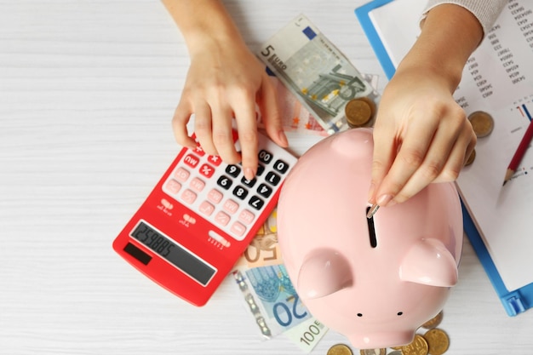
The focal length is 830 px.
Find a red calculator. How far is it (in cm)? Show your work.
Location: (202, 219)
Endpoints: (142, 271), (280, 147)
Size in the image = sqrt((280 - 142)^2 + (271 - 147)^2) = 186 px
Physical size ≈ 17.3 cm
Depth = focal length * physical size / size in the image = 830 * 17.3 / 186 = 77.2 cm
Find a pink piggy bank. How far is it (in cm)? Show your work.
Location: (364, 249)
Endpoints: (303, 154), (421, 324)
Size in the image = sqrt((421 - 303)^2 + (324 - 154)^2) = 207 px
Physical size ≈ 15.4 cm
Depth = focal length * physical size / size in the image = 830 * 15.4 / 207 = 61.7 cm
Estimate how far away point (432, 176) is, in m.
0.630
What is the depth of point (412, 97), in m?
0.662
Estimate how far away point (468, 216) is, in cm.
76.1
